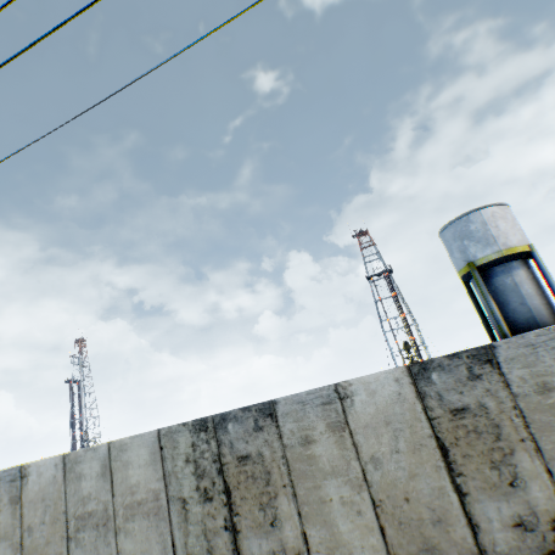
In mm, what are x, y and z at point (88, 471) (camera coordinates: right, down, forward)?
(-4006, 4095, 7789)

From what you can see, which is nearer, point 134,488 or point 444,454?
point 444,454

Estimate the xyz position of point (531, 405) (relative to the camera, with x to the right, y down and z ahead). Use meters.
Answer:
(3.70, 1.91, 6.27)

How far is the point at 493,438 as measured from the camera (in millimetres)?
6267

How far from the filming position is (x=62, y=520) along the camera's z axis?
25.0ft

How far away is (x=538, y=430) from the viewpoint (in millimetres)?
6167

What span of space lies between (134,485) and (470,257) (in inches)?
895

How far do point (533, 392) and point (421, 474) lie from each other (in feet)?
6.78

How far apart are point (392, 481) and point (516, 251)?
21.1 metres

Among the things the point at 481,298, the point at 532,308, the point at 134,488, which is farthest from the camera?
the point at 481,298

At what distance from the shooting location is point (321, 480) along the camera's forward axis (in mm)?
6670

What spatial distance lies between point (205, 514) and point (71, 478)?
3.18 m

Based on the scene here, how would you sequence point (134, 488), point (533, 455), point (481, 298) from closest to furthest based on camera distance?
point (533, 455)
point (134, 488)
point (481, 298)

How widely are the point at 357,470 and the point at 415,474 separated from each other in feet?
2.86

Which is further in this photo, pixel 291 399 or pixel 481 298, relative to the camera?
pixel 481 298

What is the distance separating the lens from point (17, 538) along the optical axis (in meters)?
7.77

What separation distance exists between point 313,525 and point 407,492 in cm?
160

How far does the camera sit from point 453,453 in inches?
249

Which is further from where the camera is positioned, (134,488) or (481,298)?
(481,298)

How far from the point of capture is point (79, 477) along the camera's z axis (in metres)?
7.80

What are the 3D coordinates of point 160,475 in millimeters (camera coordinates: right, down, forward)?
(-2324, 3864, 7383)

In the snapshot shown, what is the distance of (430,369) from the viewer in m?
6.75

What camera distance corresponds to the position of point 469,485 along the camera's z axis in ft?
20.2
